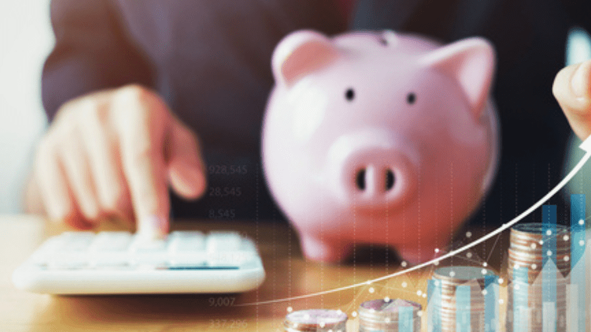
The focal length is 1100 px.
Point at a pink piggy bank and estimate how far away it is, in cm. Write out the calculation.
Position in the image: (378, 139)
Endpoints: (265, 178), (491, 103)
Apparent size = √((491 - 265)² + (178 - 103)²) = 238 px
Physical size ≈ 12.3 cm
Depth = focal length · physical size / apparent size = 1100 · 12.3 / 238 = 56.8 cm
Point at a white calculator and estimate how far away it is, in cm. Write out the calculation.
Position in the image: (141, 264)
Endpoints: (14, 271), (261, 261)
Apparent size = √((261 - 14)² + (271 - 261)²) = 247 px
Physical size ≈ 11.8 cm
Depth = focal length · physical size / apparent size = 1100 · 11.8 / 247 = 52.6 cm
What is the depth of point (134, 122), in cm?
65.9
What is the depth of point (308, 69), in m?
0.577
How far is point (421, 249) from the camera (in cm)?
59.2
